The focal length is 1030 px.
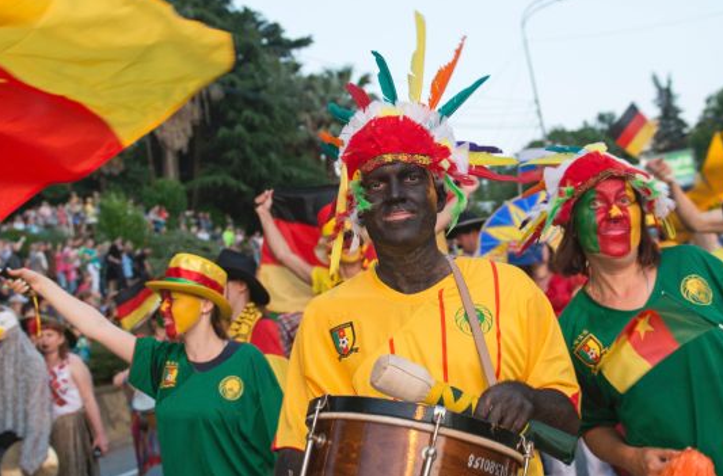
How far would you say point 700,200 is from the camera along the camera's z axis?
910cm

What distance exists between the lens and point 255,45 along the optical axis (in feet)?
162

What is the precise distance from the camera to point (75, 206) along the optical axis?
32509 mm

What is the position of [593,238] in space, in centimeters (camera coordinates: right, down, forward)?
(78, 0, 345)

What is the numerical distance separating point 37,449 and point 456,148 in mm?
5439

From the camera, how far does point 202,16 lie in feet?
162

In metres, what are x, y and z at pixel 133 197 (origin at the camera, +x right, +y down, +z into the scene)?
(-9.27, -1.64, 42.03)

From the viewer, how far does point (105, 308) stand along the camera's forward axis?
22861mm

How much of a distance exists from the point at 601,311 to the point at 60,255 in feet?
74.5

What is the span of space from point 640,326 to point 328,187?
547 cm

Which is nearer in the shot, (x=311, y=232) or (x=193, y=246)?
(x=311, y=232)

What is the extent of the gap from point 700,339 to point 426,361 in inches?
37.5

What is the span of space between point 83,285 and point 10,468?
15.7m

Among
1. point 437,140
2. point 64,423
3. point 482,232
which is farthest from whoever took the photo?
point 482,232

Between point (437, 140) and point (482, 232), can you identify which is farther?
point (482, 232)

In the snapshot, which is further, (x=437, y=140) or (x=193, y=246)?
(x=193, y=246)

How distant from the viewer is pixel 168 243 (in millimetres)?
30088

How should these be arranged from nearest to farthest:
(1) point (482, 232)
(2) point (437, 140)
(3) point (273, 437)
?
1. (2) point (437, 140)
2. (3) point (273, 437)
3. (1) point (482, 232)

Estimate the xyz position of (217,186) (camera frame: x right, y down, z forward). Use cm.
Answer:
(-651, -232, 4673)

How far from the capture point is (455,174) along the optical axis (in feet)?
10.8

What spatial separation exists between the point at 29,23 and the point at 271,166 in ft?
142

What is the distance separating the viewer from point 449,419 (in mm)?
2558

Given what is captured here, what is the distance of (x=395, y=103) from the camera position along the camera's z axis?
336 centimetres
